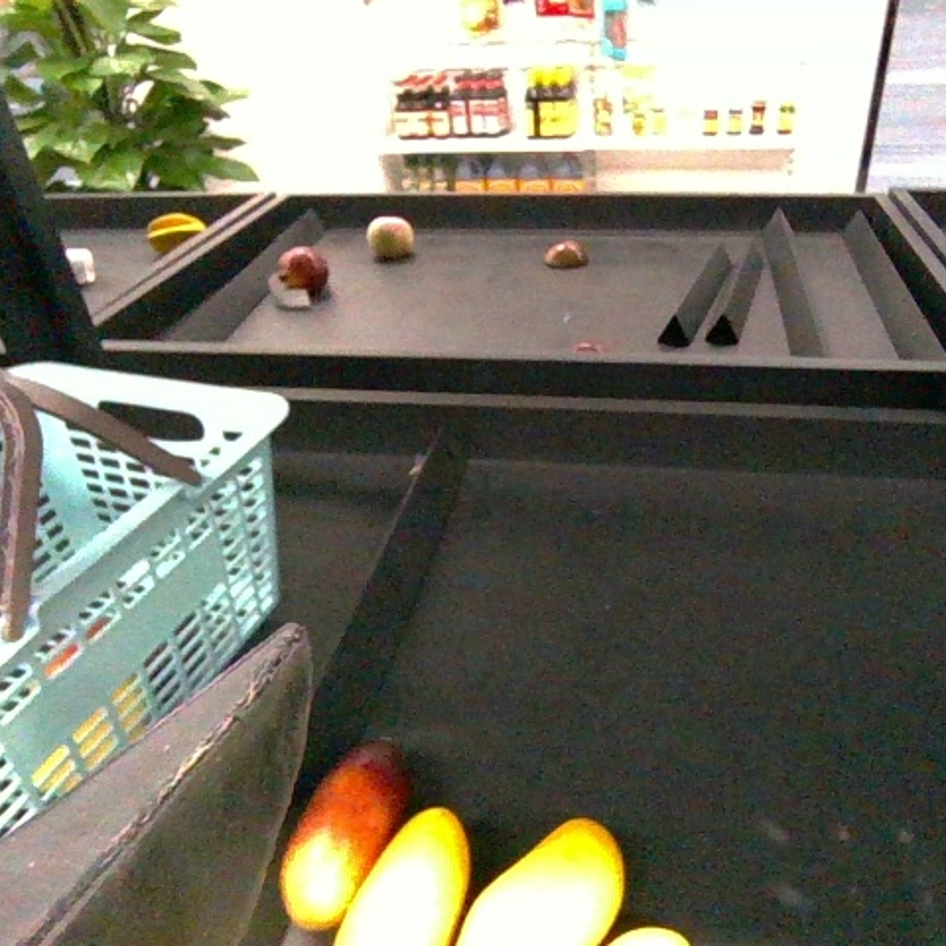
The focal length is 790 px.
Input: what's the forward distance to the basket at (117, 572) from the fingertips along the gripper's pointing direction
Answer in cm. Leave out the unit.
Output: 27.6
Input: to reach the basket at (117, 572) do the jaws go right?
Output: No.
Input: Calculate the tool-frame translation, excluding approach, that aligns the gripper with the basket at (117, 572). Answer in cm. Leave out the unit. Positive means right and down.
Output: [-26.1, 19.3]
